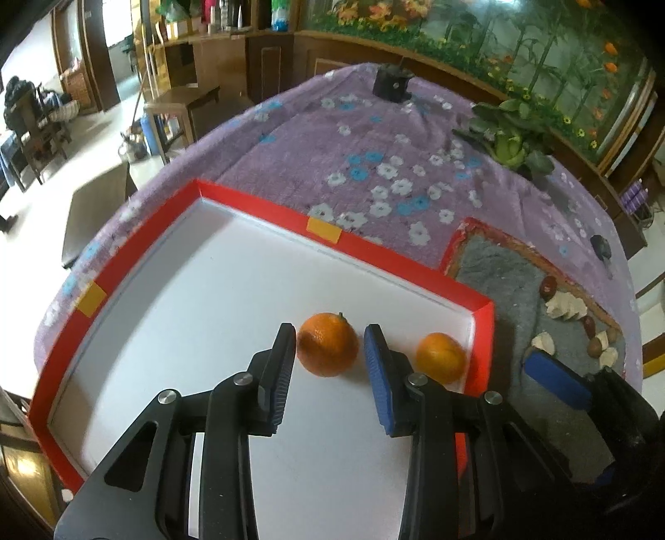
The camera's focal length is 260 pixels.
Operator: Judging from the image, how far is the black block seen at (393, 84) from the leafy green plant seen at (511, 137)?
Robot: 21.8 cm
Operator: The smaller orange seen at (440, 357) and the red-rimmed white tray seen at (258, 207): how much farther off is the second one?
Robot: 6.0 cm
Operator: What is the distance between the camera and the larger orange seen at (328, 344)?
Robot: 11.2 cm
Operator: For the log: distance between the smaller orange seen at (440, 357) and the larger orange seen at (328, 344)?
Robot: 6.6 cm
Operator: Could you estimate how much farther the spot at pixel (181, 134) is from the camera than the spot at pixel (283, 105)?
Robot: 96.6 cm
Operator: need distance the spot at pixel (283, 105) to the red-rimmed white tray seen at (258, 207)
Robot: 21.9 cm
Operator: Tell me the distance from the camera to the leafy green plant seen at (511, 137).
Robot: 28.1 cm
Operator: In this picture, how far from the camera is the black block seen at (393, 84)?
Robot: 35.0 cm
